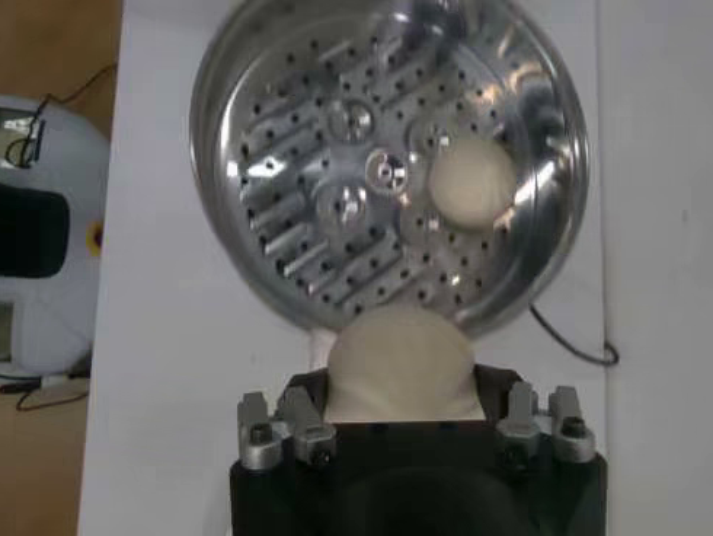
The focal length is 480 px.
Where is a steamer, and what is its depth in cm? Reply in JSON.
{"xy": [390, 160], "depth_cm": 41.6}
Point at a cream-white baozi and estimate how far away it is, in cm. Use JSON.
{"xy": [399, 361], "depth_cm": 22.2}
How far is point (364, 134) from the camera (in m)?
0.415
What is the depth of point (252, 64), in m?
0.396
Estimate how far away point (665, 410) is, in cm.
58.2
